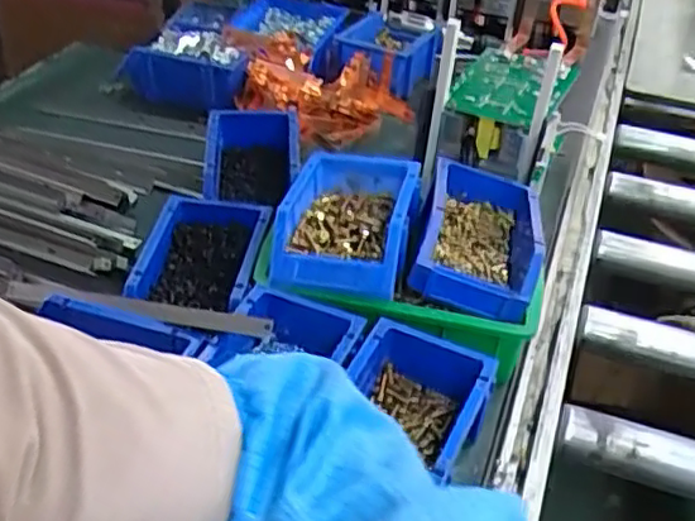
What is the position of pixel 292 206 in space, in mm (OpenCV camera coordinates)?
(-48, -47, 645)

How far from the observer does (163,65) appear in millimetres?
980

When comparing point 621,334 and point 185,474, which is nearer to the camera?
point 185,474

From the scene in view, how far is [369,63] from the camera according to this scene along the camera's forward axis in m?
1.035

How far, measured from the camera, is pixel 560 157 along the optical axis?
0.975 meters

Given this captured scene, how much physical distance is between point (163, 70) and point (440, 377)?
0.611 m

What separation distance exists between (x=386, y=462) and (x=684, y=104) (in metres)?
1.113

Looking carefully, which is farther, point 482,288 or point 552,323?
point 552,323

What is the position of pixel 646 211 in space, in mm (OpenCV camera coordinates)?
(411, -67, 1025)

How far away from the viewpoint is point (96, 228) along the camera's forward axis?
0.756 meters

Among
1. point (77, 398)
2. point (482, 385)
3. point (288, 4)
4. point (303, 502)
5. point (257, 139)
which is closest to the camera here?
point (77, 398)

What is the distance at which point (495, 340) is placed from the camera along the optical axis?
0.605 metres

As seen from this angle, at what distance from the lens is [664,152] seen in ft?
3.640

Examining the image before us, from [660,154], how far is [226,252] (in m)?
0.729

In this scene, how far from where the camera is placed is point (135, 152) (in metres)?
0.912

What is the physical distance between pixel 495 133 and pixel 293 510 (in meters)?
0.563

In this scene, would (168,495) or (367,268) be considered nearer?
(168,495)

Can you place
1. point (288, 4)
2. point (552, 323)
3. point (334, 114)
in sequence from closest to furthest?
1. point (552, 323)
2. point (334, 114)
3. point (288, 4)

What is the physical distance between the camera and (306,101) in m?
0.968

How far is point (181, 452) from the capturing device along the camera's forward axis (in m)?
0.279

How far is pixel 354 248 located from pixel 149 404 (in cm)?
37.5

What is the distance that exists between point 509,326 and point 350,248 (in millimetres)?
147

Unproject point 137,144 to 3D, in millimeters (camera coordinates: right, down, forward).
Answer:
(-267, -147, 943)
